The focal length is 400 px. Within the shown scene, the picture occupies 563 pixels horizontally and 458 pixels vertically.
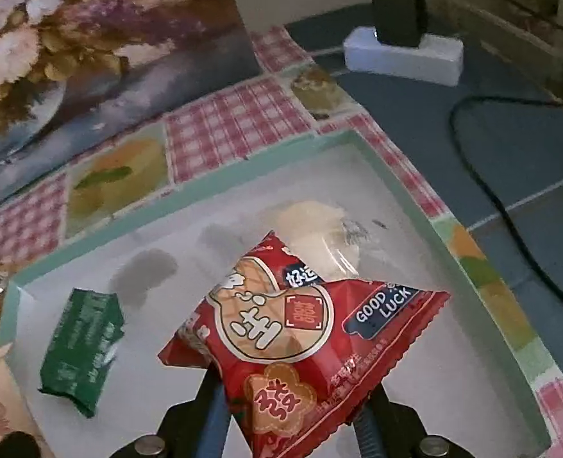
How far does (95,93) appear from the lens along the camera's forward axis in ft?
1.222

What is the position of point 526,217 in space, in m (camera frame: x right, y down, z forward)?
(0.160, -0.011, 0.223)

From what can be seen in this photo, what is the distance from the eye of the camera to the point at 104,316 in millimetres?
219

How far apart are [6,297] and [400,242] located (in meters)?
0.288

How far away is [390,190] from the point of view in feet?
0.784

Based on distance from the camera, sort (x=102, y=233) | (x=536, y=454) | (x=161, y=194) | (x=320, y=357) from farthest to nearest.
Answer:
(x=161, y=194) → (x=102, y=233) → (x=536, y=454) → (x=320, y=357)

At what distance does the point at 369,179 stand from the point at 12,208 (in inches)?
15.39

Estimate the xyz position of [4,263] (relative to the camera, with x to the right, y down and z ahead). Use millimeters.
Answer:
(-278, 28, 324)

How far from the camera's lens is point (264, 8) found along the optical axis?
0.464 meters

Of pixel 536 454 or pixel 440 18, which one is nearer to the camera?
pixel 536 454

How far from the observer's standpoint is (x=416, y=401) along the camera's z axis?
0.562 feet

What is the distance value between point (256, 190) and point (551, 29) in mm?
508

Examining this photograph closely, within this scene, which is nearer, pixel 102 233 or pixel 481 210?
pixel 481 210

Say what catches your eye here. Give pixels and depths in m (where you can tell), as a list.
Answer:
- clear-wrapped pale snack [317,233]
- green packet [81,347]: 0.205 m
- red snack bag [298,335]: 0.105 m

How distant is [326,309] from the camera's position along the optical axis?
111mm

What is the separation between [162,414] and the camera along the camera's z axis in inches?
7.74

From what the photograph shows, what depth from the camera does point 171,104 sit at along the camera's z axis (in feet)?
1.316
